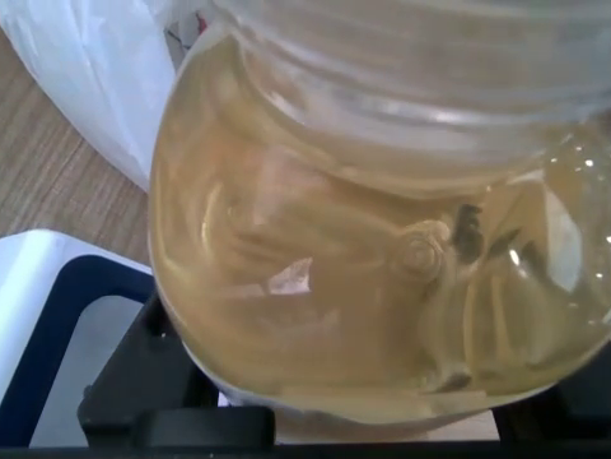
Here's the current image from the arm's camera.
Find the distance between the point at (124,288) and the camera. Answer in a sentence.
The z-distance from the camera to the point at (124,288) is 149 mm.
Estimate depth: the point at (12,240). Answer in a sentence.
The point at (12,240) lies at roughly 146 mm from the camera.
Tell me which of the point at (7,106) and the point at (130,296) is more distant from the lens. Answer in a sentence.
Between the point at (7,106) and the point at (130,296), the greater distance from the camera belongs to the point at (7,106).
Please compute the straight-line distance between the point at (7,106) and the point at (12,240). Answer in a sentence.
From the point at (7,106) to the point at (12,240) it is 76 mm.
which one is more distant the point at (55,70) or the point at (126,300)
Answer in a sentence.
Comparing the point at (55,70) with the point at (126,300), the object at greater depth is the point at (55,70).
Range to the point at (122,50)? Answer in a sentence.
The camera depth at the point at (122,50) is 167 mm.
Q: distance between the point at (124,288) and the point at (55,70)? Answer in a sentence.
The distance separating the point at (124,288) and the point at (55,70) is roughly 107 mm.
